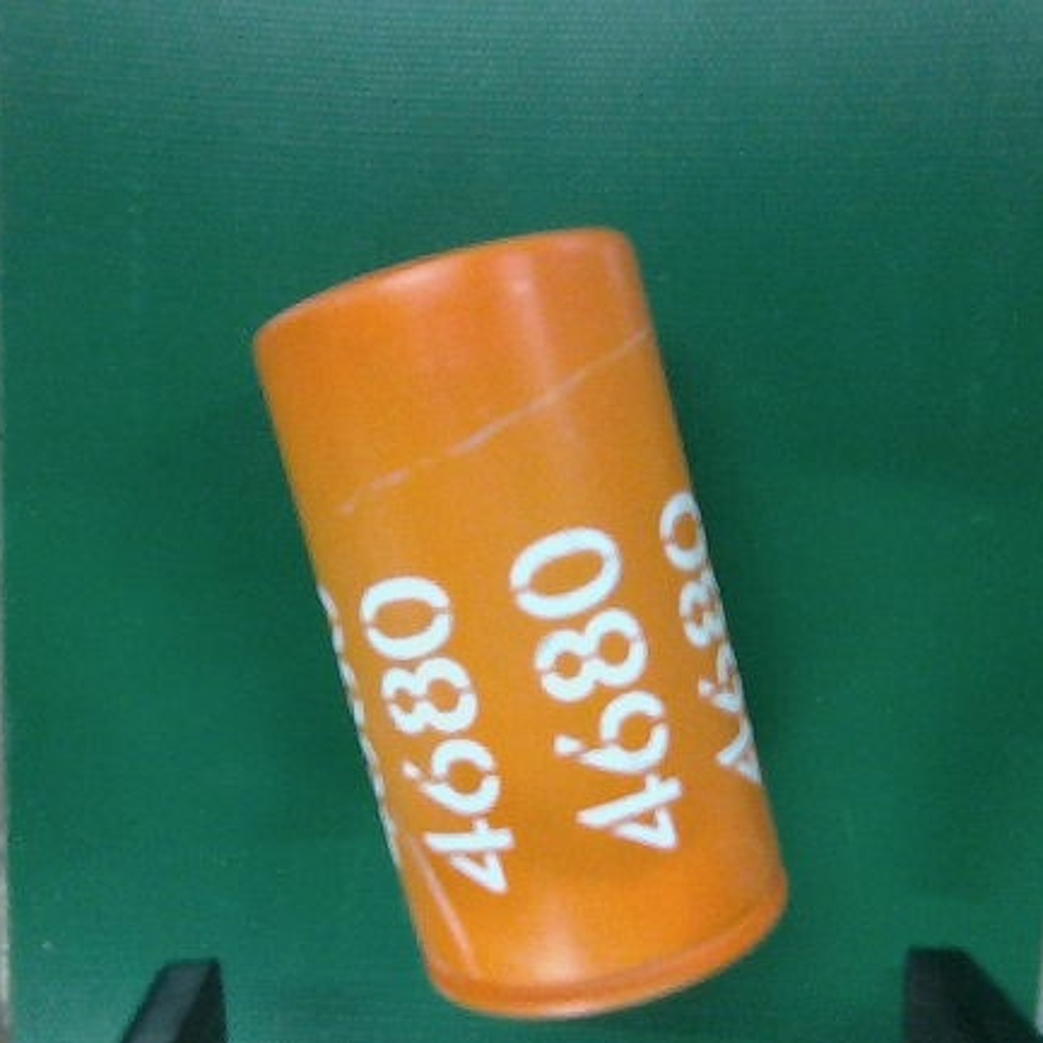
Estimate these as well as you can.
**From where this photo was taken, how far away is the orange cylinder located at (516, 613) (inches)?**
4.7 inches

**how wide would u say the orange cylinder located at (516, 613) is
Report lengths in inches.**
1.8 inches

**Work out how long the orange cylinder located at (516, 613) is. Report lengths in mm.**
83 millimeters

